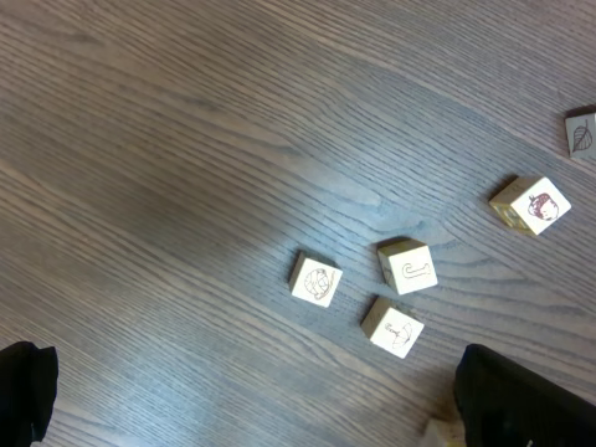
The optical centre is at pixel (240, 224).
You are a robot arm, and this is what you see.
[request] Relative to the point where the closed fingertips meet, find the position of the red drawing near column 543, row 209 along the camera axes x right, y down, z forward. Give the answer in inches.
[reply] (8.4, -1.7, 7.3)
